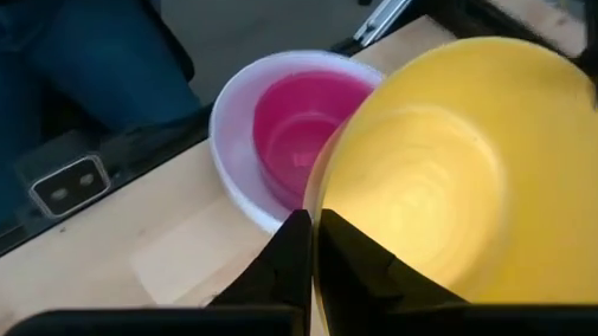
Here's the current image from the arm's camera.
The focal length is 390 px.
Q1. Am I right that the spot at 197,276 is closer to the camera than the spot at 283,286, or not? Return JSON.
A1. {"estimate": false}

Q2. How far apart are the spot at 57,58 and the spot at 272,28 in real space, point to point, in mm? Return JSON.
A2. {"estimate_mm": 1034}

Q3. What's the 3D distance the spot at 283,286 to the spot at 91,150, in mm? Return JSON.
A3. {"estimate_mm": 223}

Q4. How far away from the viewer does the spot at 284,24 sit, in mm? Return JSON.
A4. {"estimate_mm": 1543}

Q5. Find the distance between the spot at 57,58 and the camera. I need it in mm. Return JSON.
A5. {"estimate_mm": 593}

